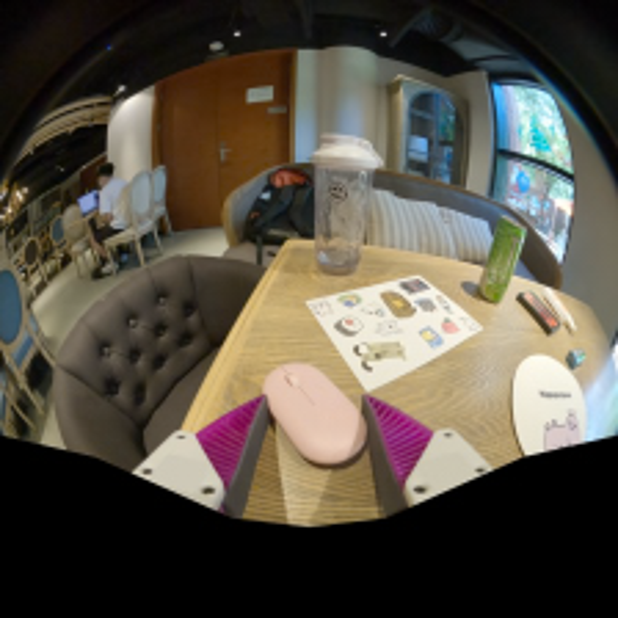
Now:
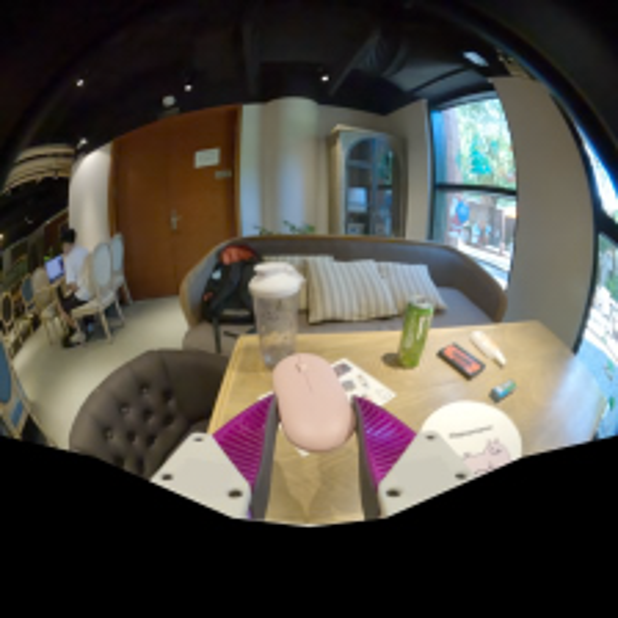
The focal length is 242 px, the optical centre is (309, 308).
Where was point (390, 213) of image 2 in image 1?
[450, 169]
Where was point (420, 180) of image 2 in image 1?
[483, 142]
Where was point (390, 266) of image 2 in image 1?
[452, 213]
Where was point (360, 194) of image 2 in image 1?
[421, 143]
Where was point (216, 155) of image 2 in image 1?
[270, 92]
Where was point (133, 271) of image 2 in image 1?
[176, 203]
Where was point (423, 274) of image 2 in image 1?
[485, 229]
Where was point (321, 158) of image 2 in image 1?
[382, 104]
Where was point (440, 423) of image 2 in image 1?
[529, 376]
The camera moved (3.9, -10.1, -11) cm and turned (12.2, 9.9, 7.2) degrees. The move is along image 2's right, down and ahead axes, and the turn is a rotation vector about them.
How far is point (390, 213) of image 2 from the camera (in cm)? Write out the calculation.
In image 1: (450, 169)
Lens distortion: too large to triangulate
Depth ≈ 264.7 cm
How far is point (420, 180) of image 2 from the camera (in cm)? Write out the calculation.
In image 1: (483, 142)
Lens distortion: too large to triangulate
Depth ≈ 215.8 cm
